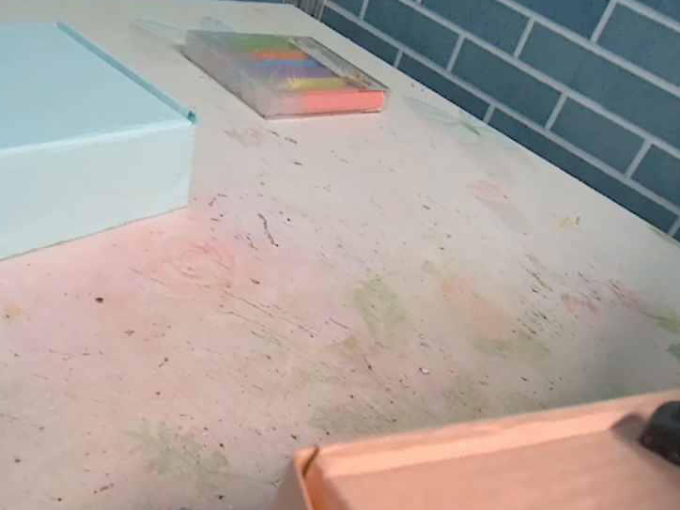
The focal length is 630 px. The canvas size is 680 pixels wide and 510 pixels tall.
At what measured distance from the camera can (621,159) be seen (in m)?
0.671

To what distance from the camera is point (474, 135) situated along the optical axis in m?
0.621

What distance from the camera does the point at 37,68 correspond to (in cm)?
29.9

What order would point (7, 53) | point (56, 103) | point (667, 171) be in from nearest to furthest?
point (56, 103), point (7, 53), point (667, 171)

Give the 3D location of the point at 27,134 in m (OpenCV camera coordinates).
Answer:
(-0.122, -0.041, 0.250)

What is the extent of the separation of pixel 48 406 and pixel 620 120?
617mm

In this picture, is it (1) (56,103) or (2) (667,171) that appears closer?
(1) (56,103)

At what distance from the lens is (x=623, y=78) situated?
0.658 meters

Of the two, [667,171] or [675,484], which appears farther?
[667,171]

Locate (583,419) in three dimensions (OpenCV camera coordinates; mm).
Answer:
(44, 29, 115)

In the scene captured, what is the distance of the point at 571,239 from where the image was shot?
0.500 m

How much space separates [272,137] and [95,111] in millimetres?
173

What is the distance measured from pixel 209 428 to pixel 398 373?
0.324ft

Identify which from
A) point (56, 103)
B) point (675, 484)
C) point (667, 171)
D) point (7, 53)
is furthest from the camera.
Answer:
point (667, 171)

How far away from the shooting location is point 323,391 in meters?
0.257

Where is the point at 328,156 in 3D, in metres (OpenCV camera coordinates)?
(-0.010, -0.059, 0.455)

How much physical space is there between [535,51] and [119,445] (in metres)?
0.622

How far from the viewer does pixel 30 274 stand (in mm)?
250

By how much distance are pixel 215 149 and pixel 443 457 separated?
1.081 feet

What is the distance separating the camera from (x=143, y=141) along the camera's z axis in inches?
11.51

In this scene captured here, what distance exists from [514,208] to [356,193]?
147mm

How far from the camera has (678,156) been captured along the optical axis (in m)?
0.643
